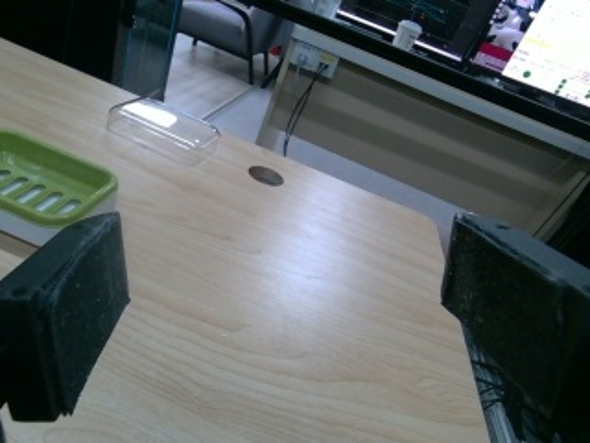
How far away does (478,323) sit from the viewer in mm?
94

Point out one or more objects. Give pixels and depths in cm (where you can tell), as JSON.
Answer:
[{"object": "clear plastic lid", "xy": [161, 128]}, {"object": "green soap dish", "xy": [15, 185], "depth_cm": 32.0}, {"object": "grommet", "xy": [266, 174], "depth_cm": 52.0}]

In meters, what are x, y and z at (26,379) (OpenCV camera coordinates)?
(-0.044, 0.026, 0.062)

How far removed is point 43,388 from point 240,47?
302.4cm

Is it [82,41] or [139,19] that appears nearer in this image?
[82,41]

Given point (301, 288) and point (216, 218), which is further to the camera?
point (216, 218)

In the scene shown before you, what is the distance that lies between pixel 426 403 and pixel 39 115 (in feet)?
1.62

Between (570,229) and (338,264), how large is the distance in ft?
3.44

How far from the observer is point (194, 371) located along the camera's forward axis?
0.25 metres

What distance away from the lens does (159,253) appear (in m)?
0.33

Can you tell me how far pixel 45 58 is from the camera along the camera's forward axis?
59.8 centimetres

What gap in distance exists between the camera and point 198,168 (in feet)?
1.55

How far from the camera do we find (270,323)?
0.31m

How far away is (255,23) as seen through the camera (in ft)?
9.12

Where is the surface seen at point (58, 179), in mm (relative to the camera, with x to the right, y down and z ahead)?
(-212, -37, 342)

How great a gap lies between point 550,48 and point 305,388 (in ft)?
5.55

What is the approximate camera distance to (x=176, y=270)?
31.8 centimetres

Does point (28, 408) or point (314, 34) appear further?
point (314, 34)
